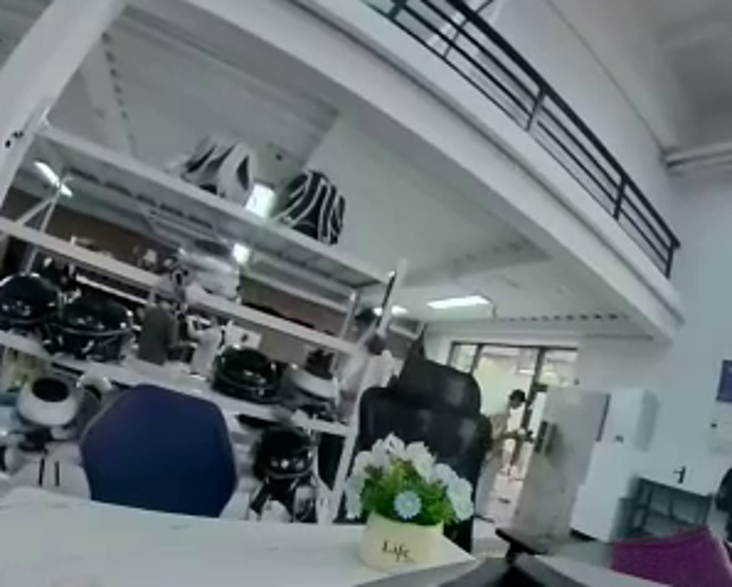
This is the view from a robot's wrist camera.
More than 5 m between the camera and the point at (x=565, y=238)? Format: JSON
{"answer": false}
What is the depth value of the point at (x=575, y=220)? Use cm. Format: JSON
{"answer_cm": 250.6}
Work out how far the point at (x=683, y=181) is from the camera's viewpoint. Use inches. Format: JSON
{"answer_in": 143.9}
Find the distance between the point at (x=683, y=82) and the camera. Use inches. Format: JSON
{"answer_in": 136.1}
